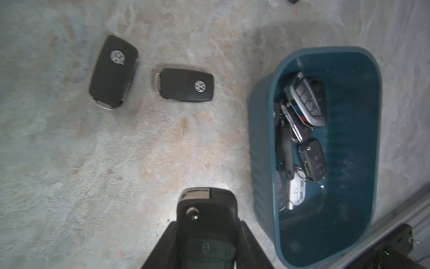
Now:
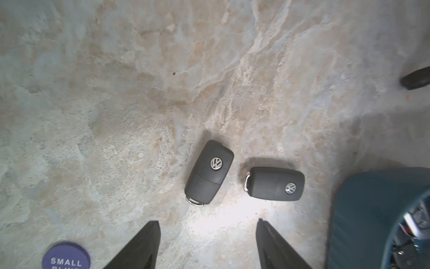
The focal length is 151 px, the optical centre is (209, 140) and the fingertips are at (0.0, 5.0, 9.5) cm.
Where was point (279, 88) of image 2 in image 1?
out of view
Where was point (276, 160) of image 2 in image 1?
[188, 67]
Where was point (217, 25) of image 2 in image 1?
out of view
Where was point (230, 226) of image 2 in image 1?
[152, 137]
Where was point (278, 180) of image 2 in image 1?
[187, 78]
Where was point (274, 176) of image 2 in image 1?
[182, 75]
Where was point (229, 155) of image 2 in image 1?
[131, 49]
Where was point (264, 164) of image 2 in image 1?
[175, 68]
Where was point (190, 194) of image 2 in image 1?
[95, 92]
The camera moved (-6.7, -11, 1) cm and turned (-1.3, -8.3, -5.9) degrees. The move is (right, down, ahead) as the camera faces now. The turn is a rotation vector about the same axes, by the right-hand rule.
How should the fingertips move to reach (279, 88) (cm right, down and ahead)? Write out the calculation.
Match in image 1: out of view, so can't triangulate
Depth by eye ≈ 16.0 cm
Right of the camera ≈ 7.5 cm
Down from the camera ≈ -5.2 cm
From the fingertips = (right, down, depth) − fingertips = (7.5, -5.2, 16.0) − (0.0, 5.0, 9.5) = (7.5, -10.2, 6.5) cm
Between the fingers? no
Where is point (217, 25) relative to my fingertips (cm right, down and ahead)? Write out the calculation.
Match in image 1: out of view, so can't triangulate
Depth by eye ≈ 14.3 cm
Right of the camera ≈ 0.8 cm
Down from the camera ≈ -10.2 cm
From the fingertips = (right, down, depth) − fingertips = (0.8, -10.2, 14.3) − (0.0, 5.0, 9.5) = (0.8, -15.2, 4.8) cm
Between the fingers? no
